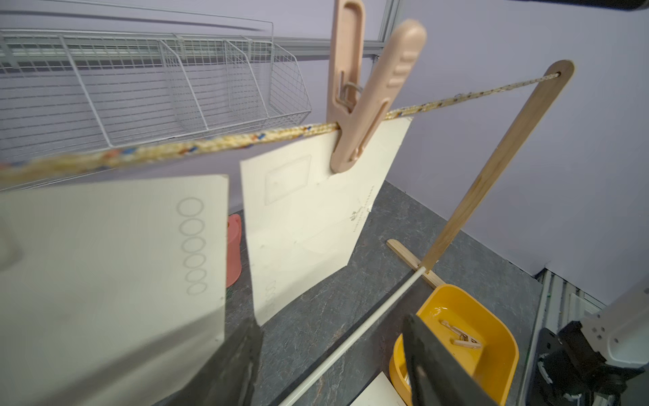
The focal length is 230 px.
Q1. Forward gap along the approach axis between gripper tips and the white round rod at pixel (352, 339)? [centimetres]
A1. approximately 21.2 centimetres

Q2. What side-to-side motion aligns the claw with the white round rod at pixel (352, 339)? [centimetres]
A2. right 4.8 centimetres

